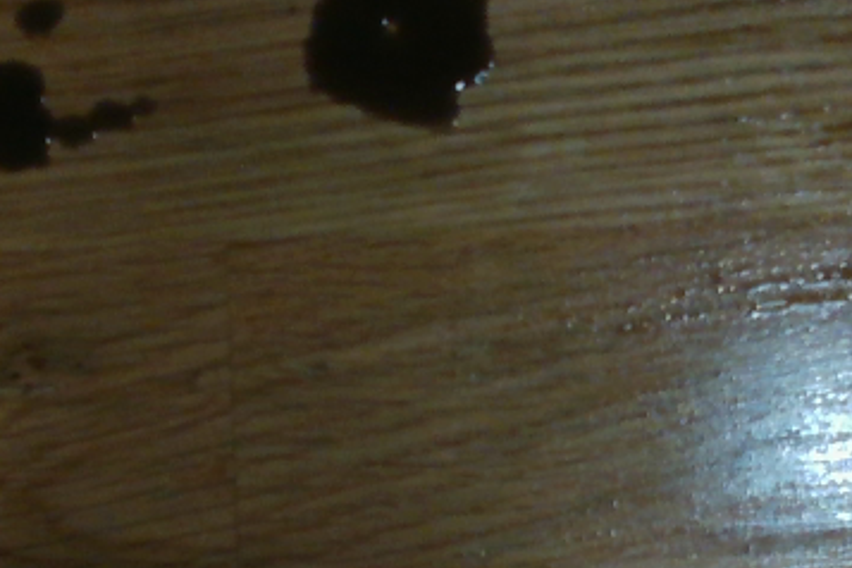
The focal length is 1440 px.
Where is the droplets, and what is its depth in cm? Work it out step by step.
Pixel: (394, 34)
Edges: (313, 19), (493, 55)
Size in the image = √((493 − 313)² + (55 − 19)²) = 184 px
Physical size ≈ 2.8 cm
Depth = focal length × physical size / size in the image = 1440 × 2.8 / 184 = 21.9 cm
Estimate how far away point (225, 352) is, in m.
0.22
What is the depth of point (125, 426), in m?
0.22
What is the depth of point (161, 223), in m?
0.22
